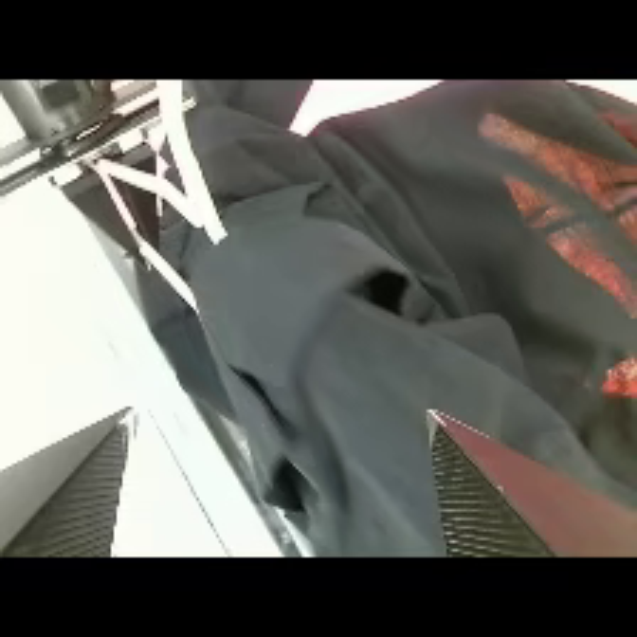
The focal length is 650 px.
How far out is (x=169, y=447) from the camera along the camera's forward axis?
21.99 inches

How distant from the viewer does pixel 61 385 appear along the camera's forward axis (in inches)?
24.08

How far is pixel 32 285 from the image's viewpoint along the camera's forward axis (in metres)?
0.65

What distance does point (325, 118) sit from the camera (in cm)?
57.5

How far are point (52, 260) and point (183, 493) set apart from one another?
0.28m

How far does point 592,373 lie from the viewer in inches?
17.67

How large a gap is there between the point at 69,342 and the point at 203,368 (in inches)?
5.84

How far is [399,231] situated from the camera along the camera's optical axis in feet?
1.74

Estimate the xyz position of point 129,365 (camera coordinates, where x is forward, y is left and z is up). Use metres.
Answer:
(0.588, 0.133, -0.011)

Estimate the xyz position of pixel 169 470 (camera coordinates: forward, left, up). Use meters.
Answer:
(0.555, 0.091, -0.100)

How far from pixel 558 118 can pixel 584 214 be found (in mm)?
82

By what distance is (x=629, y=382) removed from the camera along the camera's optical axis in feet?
1.44

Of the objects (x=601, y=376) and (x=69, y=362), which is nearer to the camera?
(x=601, y=376)

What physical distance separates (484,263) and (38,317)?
41.7 cm

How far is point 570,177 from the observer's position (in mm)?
484

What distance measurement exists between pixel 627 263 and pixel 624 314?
3.8 cm

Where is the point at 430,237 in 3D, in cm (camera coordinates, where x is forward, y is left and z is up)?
(52.1, -12.3, 9.3)

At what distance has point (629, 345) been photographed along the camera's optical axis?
444mm

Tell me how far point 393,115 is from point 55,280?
354 mm
